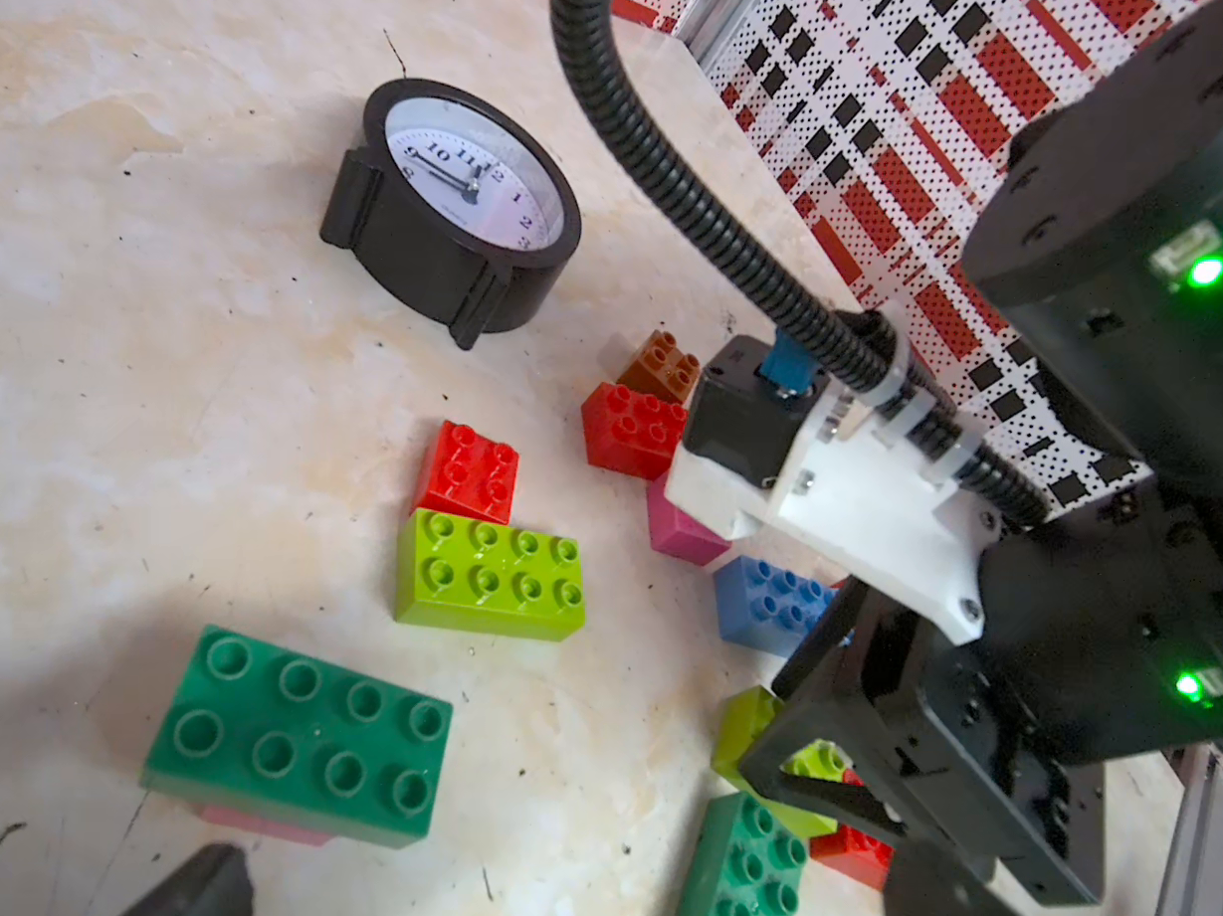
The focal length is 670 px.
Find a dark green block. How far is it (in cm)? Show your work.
Position in the image: (298, 742)
Edges: (172, 704), (436, 783)
Apparent size = sqrt((436 - 172)^2 + (783 - 704)^2) = 276 px
True size: about 6.1 cm
Depth = focal length * true size / apparent size = 670 * 6.1 / 276 = 14.8 cm
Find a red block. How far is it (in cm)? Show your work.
Position in the image: (636, 427)
Edges: (614, 471), (641, 394)
Apparent size = sqrt((641 - 614)^2 + (471 - 394)^2) = 82 px
True size: about 3.6 cm
Depth = focal length * true size / apparent size = 670 * 3.6 / 82 = 29.4 cm
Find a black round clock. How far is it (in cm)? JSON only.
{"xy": [470, 203], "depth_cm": 30.4}
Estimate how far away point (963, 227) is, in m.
0.571
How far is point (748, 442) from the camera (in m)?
0.187
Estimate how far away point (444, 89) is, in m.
0.309
